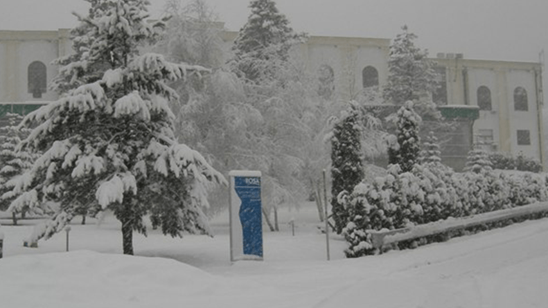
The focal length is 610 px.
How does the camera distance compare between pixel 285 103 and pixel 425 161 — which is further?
pixel 425 161

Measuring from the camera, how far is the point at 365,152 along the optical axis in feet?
105

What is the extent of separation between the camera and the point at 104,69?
57.2ft

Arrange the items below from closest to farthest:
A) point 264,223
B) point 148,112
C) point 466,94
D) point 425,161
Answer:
point 148,112 → point 264,223 → point 425,161 → point 466,94

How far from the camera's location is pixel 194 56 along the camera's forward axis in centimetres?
2580

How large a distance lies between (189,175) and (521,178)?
46.4 feet

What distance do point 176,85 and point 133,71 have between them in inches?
383

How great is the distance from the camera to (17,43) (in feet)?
180

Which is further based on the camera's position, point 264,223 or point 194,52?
point 264,223

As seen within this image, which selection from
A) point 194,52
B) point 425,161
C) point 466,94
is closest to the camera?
point 194,52

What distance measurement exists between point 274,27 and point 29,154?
1513 cm

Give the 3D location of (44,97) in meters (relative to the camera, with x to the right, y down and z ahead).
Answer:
(-20.76, -5.12, 54.49)

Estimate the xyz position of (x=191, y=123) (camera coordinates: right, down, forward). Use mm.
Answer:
(-3298, -1228, 24319)

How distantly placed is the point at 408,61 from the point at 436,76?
8.16 metres

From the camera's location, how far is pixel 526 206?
21.4 meters

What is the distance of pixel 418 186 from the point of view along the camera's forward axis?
17.4 m

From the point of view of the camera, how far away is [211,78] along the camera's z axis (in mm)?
25463

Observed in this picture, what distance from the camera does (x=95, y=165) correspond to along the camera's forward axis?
1456 centimetres

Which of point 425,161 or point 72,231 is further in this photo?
point 425,161

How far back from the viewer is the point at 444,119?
52.2 metres

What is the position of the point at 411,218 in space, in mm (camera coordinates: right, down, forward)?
(3753, 1760, 17007)

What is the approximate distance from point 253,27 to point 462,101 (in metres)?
37.5

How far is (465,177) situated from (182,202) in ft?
32.1
